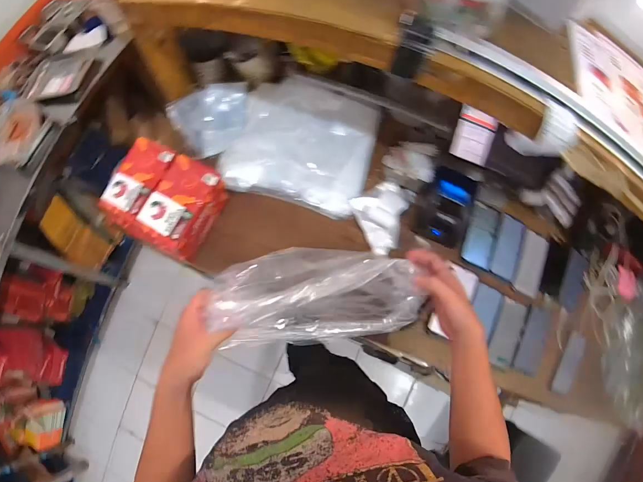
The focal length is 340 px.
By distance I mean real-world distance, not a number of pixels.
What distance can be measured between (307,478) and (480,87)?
51.1 centimetres

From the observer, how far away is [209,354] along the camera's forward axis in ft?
1.36

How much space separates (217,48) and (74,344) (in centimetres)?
150.7

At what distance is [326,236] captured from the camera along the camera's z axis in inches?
29.11

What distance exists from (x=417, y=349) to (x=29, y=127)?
1205 mm

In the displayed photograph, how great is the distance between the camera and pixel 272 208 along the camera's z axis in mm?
754

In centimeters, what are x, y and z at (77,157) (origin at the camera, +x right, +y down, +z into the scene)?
(-115.3, -42.6, 129.1)

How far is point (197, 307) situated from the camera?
42.0cm

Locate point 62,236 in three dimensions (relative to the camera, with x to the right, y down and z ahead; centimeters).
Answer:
(-114.8, -4.2, 119.9)

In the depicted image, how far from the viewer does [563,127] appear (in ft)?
1.28

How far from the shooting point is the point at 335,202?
751 millimetres

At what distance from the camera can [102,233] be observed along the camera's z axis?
128.2 centimetres

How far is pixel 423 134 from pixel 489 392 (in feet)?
2.02

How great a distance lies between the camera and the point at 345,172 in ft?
2.51

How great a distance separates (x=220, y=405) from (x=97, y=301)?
2.640ft

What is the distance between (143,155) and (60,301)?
1144 mm

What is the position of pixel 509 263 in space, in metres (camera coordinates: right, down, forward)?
(0.456, 0.048, 0.733)

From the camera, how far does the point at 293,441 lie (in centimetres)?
29.6
